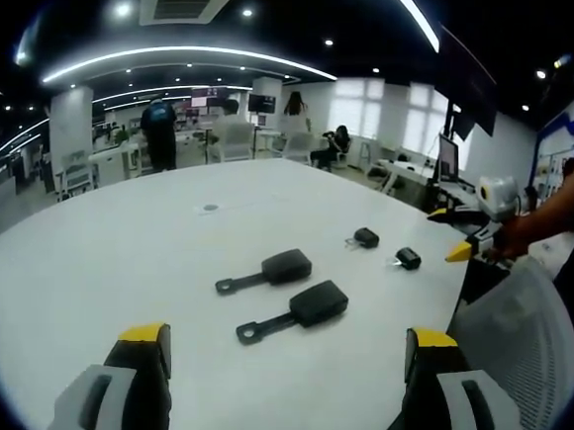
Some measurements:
Operator: Is pixel (163, 350) farther from the camera than pixel (355, 201)? Format: JSON
Robot: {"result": false}
Operator: Based on this photo, what's the distance between pixel (331, 368) and pixel (437, 345) in centimeters? Format: JSON
Robot: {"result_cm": 18.3}
Operator: what is distance of pixel (447, 243) to the camera
Answer in centimeters. Format: JSON
Robot: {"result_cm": 52.2}
Operator: Which sits in front relative to the camera, pixel (158, 363) or pixel (306, 53)? Format: JSON
Robot: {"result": "pixel (158, 363)"}
Operator: does pixel (331, 368) sit closer to the lens than pixel (437, 345) does
Format: JSON
Robot: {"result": false}
